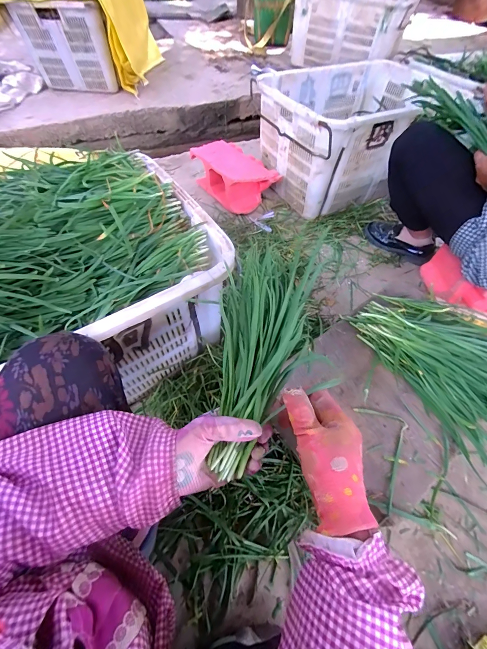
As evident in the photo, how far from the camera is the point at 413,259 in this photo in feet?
3.278

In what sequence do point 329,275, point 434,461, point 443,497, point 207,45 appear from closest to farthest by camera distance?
point 434,461 < point 443,497 < point 329,275 < point 207,45

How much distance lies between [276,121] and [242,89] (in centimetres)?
95.2

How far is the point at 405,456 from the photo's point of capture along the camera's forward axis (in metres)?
0.457

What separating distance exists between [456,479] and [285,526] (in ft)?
1.305

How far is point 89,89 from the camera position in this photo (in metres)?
1.459

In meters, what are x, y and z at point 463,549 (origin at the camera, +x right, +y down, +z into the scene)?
(0.436, 0.446, 0.561)

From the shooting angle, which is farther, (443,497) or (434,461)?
(443,497)

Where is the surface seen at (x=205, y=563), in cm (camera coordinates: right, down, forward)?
(-7.2, 45.1, 53.3)

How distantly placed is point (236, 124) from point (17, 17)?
3.418 ft

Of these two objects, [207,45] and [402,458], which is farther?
[207,45]

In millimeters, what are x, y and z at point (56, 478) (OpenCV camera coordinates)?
(-180, 148, 273)

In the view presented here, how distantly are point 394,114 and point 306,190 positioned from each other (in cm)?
32.8

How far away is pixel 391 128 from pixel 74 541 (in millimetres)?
1255

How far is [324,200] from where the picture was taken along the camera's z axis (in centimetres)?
105.3

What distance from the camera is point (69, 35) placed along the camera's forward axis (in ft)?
4.129

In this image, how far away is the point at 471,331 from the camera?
22.00 inches

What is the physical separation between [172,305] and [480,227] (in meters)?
0.722

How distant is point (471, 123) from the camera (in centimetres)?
62.4

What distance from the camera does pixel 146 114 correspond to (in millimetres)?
1443

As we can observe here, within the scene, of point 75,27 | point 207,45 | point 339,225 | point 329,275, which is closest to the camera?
point 329,275

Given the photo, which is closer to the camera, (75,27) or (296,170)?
(296,170)

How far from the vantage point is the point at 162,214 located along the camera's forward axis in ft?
1.886
